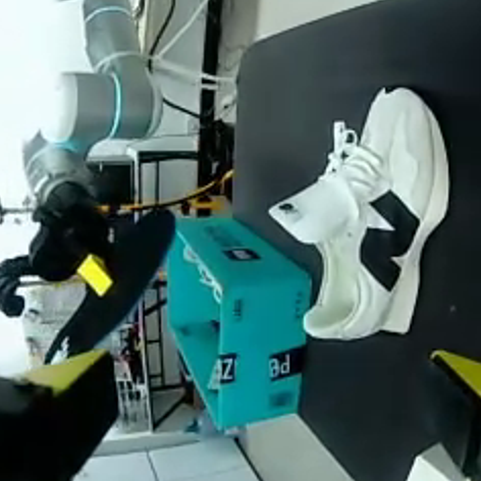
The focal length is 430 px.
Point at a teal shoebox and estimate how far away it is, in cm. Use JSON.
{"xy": [237, 298], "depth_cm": 63.3}
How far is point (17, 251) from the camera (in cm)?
303.6
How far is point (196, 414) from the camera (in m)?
3.508
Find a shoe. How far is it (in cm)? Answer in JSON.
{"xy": [371, 212], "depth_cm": 43.1}
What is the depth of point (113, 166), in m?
2.892
